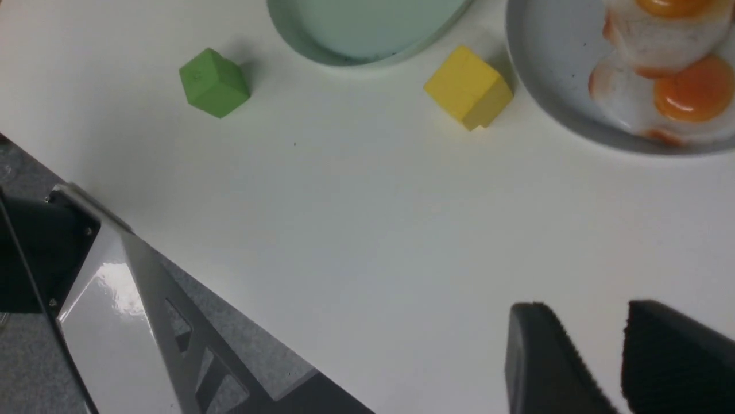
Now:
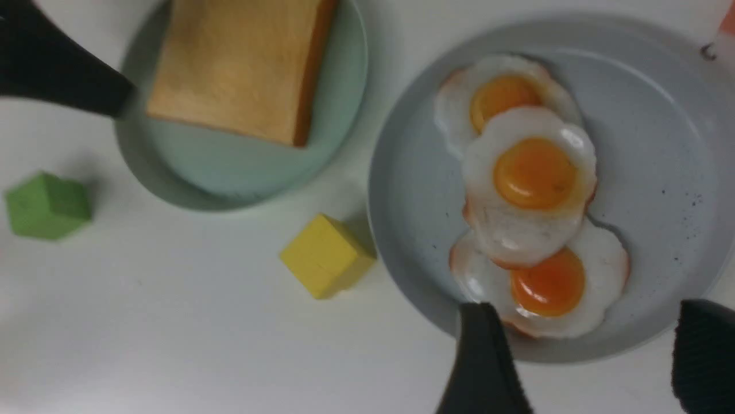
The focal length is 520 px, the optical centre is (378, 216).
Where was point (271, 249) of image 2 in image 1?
[410, 100]
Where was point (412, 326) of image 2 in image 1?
[550, 152]
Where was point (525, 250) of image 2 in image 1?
[671, 55]
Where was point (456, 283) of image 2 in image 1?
[596, 105]
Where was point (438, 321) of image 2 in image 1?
[580, 134]
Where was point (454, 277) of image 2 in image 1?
[594, 100]
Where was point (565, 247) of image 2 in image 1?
[711, 54]
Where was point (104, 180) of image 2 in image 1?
[259, 62]
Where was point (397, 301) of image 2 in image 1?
[535, 130]
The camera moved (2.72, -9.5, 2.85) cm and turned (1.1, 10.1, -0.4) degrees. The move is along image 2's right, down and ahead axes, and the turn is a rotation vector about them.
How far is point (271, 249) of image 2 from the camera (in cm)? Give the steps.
Same point in image 1: (410, 100)
Lens distortion: small
Without the rotation = (410, 100) rotated by (-1.1, -10.1, 0.4) degrees = (319, 110)
Disparity in y = 110 - 249 = -139 px
Pixels from centre = 110 - 216 = -106 px
Depth = (focal length * move down - pixels from centre * move ahead) / disparity = (520 * (-9.5) - (-106) * 2.85) / (-139) = (-4940 - (-302.1)) / (-139) = -4637.9 / (-139) = 33.4 cm
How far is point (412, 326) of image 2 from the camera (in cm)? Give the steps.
Same point in image 1: (550, 152)
Lens distortion: small
Without the rotation = (550, 152) rotated by (-1.1, -10.1, 0.4) degrees = (453, 165)
Disparity in y = 165 - 326 = -161 px
Pixels from centre = 165 - 216 = -51 px
Depth = (focal length * move down - pixels from centre * move ahead) / disparity = (520 * (-9.5) - (-51) * 2.85) / (-161) = (-4940 - (-145.35)) / (-161) = -4794.65 / (-161) = 29.8 cm
